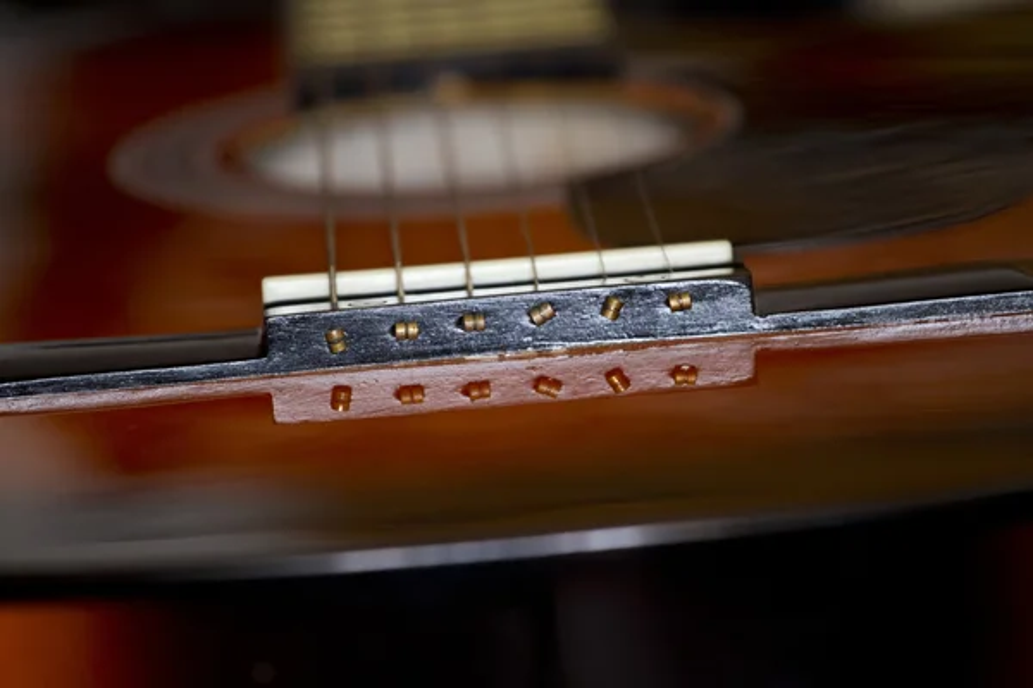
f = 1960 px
**Question:** If I'm looking through this camera, how far away is the sound hole @ 472,148 (centimetres)? Return JSON.
**Answer:** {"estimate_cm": 39.2}

**Question:** Guess how far the spot at pixel 6,365 is from the lens. Use centimetres. Return JSON.
**Answer:** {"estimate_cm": 26.7}

**Question:** Judging from the image, how far is the spot at pixel 6,365 from the sound hole @ 472,148 (centimetres)? Return JSON.
**Answer:** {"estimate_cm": 14.5}

**Question:** Estimate how far from the lens the spot at pixel 1004,379 is. Use centimetres. Return JSON.
**Answer:** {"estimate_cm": 25.2}

**Question:** whats closer to the camera the spot at pixel 414,55 or the spot at pixel 74,547
Return JSON.
**Answer:** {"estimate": "spot at pixel 74,547"}

